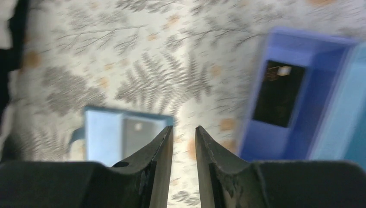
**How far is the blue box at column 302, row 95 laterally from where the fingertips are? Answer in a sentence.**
To be in line with the blue box at column 302, row 95, the fingertips should slide 158 mm right.

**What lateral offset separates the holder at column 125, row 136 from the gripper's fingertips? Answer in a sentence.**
The TCP must translate sideways to align with the holder at column 125, row 136, by 98 mm left.

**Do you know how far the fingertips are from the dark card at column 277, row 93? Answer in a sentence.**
The distance from the fingertips to the dark card at column 277, row 93 is 168 mm.

